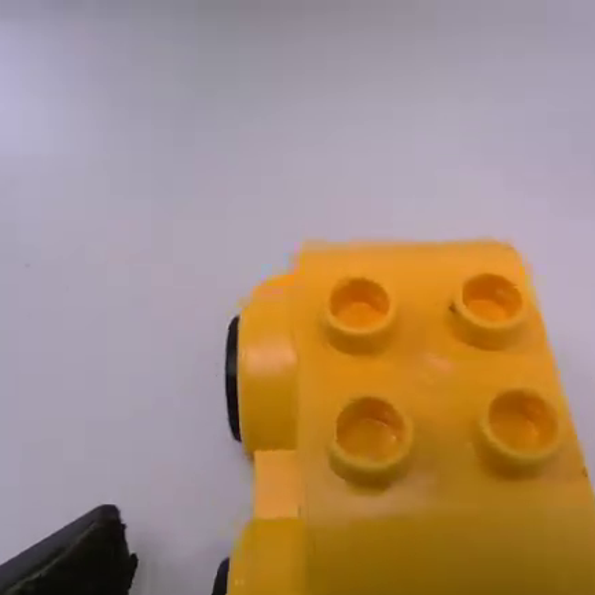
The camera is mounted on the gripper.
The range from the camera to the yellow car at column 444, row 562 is 6.7cm.
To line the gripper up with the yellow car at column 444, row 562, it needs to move 1.1cm right.
